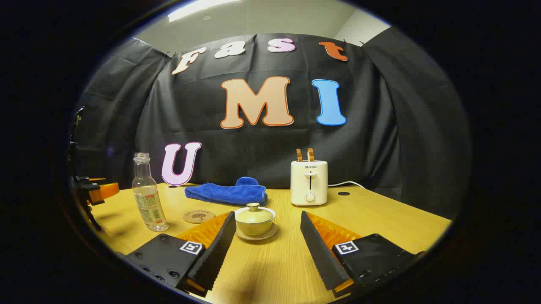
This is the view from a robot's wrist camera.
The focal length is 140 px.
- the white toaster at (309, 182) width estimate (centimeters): 12.5
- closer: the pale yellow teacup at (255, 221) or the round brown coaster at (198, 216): pale yellow teacup
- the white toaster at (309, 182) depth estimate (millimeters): 422
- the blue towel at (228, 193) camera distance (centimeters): 50.1
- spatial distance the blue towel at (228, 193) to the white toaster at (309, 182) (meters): 0.313
